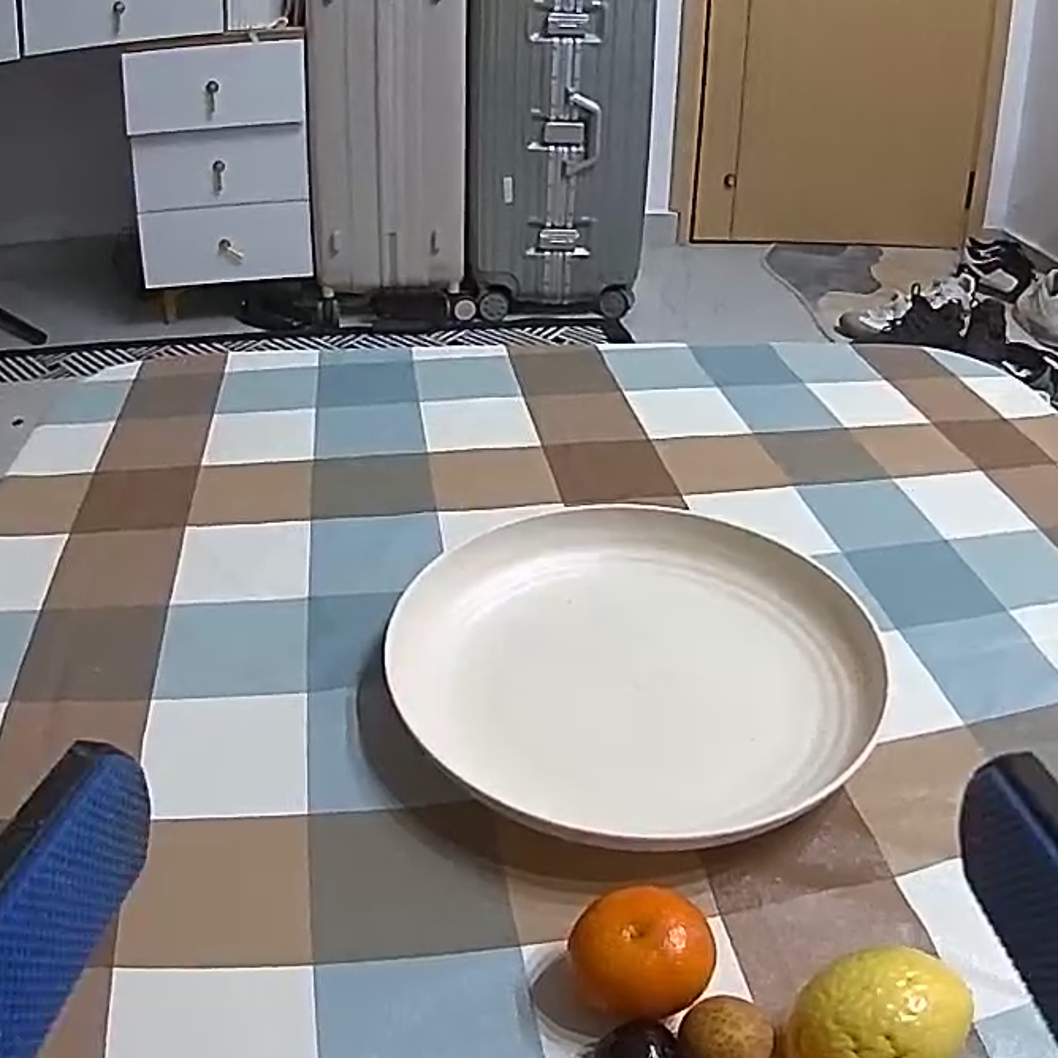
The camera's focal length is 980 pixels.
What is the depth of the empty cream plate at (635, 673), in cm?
43.3
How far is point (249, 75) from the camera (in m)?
2.01
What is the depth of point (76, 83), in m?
2.27
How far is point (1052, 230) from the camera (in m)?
3.06
